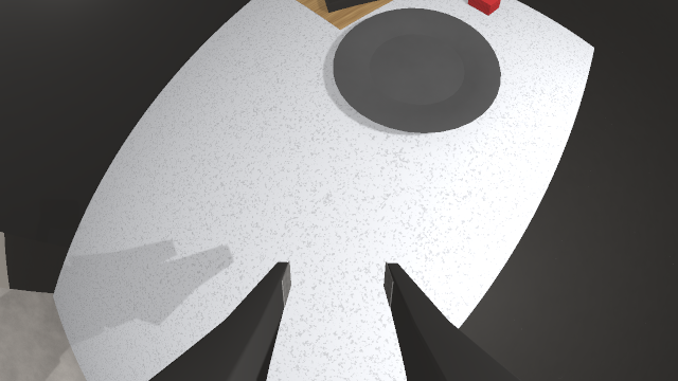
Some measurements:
Question: depth from camera for the plate seen at (417, 71)
Use centimeters.
Answer: 39.5 cm

Question: Need the camera-distance difference: the spot at pixel (280, 15) minus the block seen at (486, 5). Use centimeters.
Answer: 12.2 cm

Question: Please tell me the depth of the spot at pixel (346, 50) as seen from the camera. Use centimeters.
Answer: 41.8 cm

Question: Camera-to-spot at pixel (216, 201) range? Use centimeters.
Answer: 41.1 cm

Question: How far from the camera would you say the spot at pixel (297, 180) is? Use centimeters.
Answer: 39.0 cm

Question: Measure the straight-line distance from the spot at pixel (280, 15) to the block seen at (486, 5). Use centimeters.
Answer: 42.4 cm

